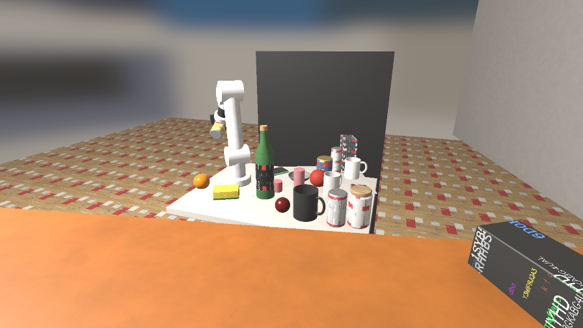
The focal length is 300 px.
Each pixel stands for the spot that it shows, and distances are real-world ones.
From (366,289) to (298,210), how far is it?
82.2cm

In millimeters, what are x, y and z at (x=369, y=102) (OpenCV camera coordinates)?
(436, -345, 1681)

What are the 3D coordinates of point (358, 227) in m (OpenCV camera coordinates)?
(0.230, 0.217, 1.022)

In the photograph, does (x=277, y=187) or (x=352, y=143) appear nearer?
(x=277, y=187)

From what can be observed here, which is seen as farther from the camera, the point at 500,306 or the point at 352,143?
the point at 352,143

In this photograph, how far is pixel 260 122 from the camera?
1.930 m

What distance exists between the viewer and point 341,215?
102.0 cm

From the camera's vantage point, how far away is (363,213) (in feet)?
3.292

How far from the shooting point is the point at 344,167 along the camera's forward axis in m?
1.506

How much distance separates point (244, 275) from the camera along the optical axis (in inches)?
10.37

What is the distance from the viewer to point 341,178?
1.290 meters

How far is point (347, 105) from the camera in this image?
5.660 feet

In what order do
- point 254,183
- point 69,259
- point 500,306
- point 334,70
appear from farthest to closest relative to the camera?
point 334,70, point 254,183, point 69,259, point 500,306

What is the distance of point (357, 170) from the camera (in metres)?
1.425

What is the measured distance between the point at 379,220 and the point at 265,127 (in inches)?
74.04

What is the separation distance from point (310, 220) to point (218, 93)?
68.3cm

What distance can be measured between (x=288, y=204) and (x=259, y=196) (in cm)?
17.3

